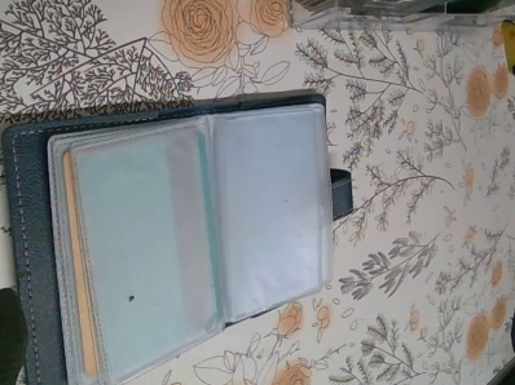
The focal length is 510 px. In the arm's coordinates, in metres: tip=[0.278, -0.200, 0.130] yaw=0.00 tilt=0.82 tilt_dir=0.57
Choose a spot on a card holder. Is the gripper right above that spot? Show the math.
Card holder: at (177, 242)
Where the gripper would land: (59, 220)
Gap right in the image ~ 0.047 m
Gap up in the image ~ -0.017 m
Image right, in the arm's axes = (cos(yaw), sin(yaw)) = (cos(0.00), sin(0.00)) = (1.000, 0.000)
Image up, in the arm's axes = (-sin(yaw), cos(yaw)) = (0.000, 1.000)
Move = gap right * image right + gap up * image up = 0.047 * (1.000, 0.000) + (-0.017) * (0.000, 1.000) = (0.047, -0.017) m
Goal = tip + move = (0.278, -0.200) + (0.047, -0.017) = (0.325, -0.217) m
Length of the move = sqrt(0.047**2 + (-0.017)**2) = 0.050 m
Lined up (within 0.02 m)? 0.050 >= 0.02, so no
